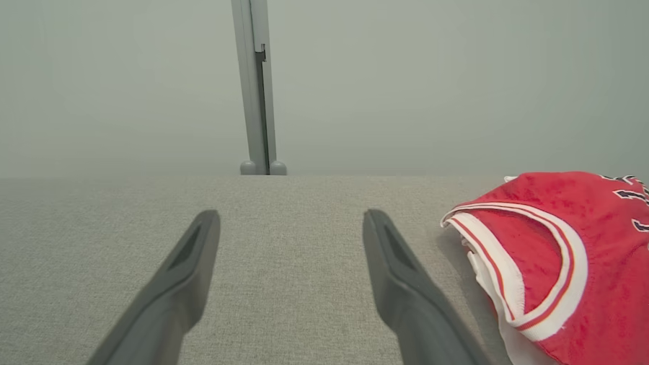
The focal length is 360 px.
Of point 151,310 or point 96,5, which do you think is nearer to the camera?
point 151,310

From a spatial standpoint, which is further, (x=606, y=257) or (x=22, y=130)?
(x=22, y=130)

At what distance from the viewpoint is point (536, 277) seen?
0.282m

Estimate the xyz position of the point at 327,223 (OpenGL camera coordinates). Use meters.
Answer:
(0.002, -0.047, -0.403)

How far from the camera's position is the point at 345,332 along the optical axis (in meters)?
0.277

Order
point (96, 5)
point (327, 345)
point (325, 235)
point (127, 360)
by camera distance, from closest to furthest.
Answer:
point (127, 360) → point (327, 345) → point (325, 235) → point (96, 5)

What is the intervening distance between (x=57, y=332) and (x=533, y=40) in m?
0.859

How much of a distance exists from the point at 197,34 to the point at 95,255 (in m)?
0.541

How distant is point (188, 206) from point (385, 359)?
287mm

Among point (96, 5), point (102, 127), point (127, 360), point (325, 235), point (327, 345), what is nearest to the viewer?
point (127, 360)

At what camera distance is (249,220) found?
0.400m

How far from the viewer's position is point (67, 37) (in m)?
0.709

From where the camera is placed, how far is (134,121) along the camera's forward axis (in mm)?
801

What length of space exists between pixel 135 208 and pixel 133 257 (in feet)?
0.340

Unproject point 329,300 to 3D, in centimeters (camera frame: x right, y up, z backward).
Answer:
(0.3, -10.0, -30.3)

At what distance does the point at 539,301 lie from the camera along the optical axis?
0.873 feet

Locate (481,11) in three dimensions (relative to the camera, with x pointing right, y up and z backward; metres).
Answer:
(0.290, 0.319, -0.697)

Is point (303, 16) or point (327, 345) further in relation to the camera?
point (303, 16)

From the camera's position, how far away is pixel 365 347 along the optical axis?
26.7 cm

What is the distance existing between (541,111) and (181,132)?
791mm

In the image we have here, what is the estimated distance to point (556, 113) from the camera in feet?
2.576

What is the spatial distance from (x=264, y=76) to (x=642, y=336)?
2.299ft

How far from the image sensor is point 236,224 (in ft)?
1.282
